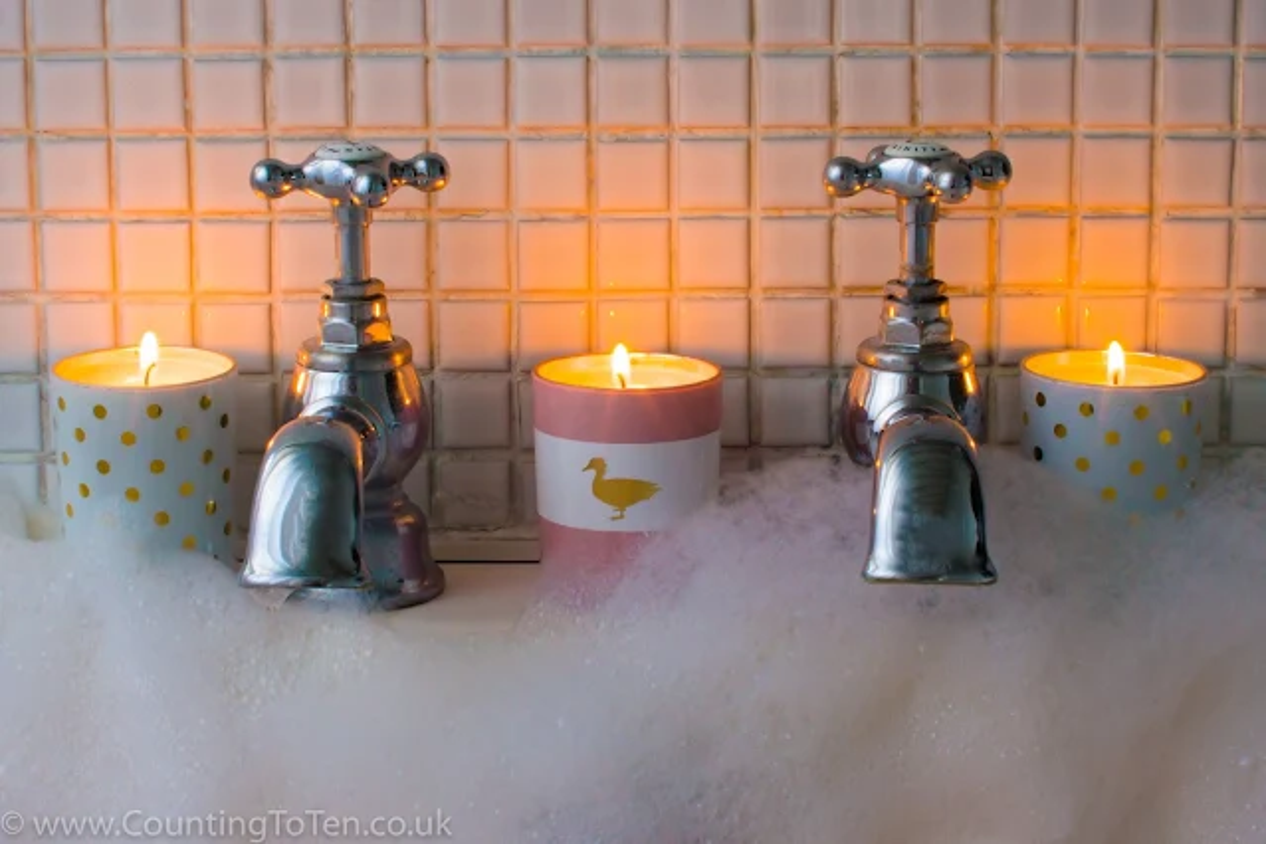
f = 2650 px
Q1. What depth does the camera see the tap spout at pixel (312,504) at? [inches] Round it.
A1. 35 inches

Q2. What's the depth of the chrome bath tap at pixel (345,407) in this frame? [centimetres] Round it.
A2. 97 centimetres

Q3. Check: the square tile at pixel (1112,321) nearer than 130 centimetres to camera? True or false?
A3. true

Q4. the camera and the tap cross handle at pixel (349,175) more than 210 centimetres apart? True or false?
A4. false

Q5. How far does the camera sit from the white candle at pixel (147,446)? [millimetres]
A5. 990 millimetres

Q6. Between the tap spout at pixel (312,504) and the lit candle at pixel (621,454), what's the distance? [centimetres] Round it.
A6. 13 centimetres

